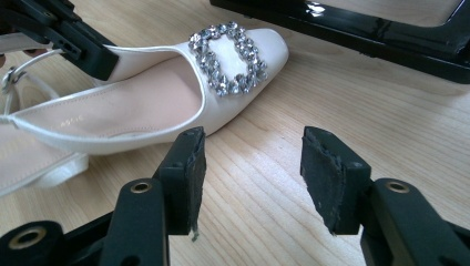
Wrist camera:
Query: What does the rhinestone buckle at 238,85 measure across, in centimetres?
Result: The real-world width of the rhinestone buckle at 238,85 is close to 4.0 centimetres.
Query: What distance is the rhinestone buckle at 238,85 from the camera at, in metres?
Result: The distance from the camera to the rhinestone buckle at 238,85 is 0.161 metres.
